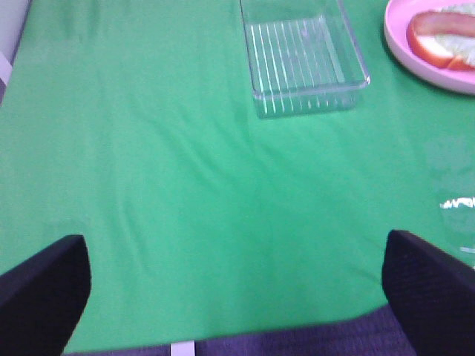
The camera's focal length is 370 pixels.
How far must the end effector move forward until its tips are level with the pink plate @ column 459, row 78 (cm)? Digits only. 33.3
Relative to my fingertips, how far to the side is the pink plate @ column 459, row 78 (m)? right 0.265
